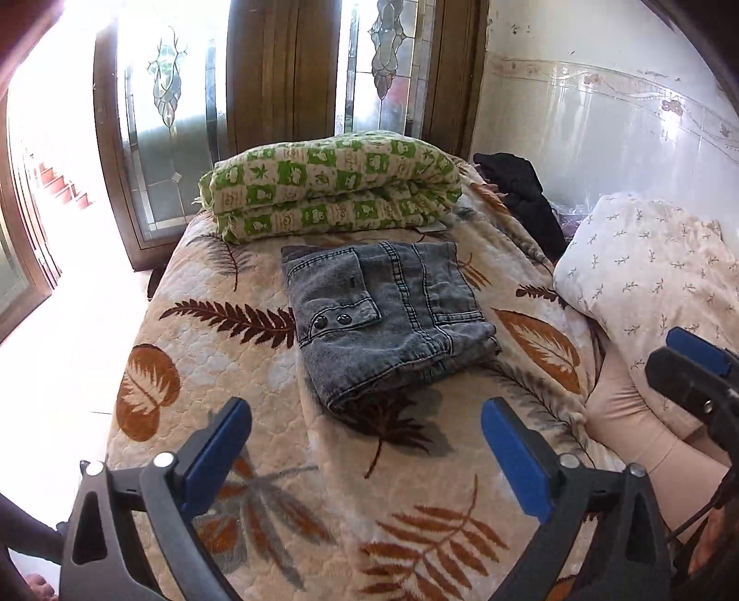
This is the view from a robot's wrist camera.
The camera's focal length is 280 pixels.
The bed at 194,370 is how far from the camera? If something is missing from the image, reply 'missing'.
The camera is 265 mm from the bed at 194,370.

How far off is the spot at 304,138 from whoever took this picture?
888 mm, roughly.

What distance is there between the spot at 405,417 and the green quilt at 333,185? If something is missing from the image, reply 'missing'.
Estimated: 343 mm.

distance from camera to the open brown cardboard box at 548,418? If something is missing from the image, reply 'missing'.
missing

